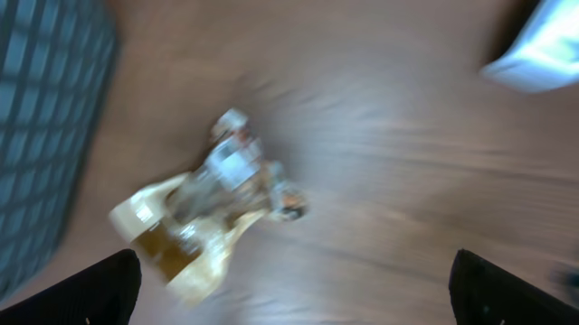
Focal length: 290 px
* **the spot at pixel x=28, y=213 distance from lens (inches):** 11.4
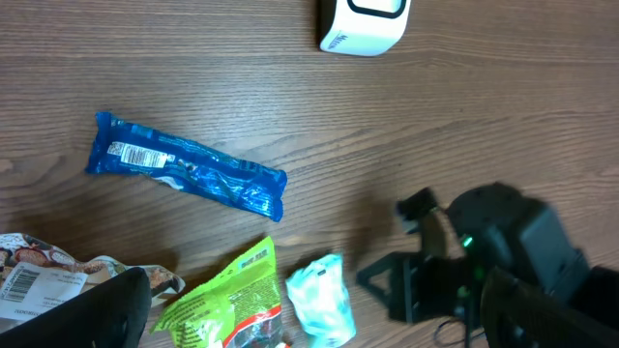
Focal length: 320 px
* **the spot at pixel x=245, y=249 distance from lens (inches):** 14.2
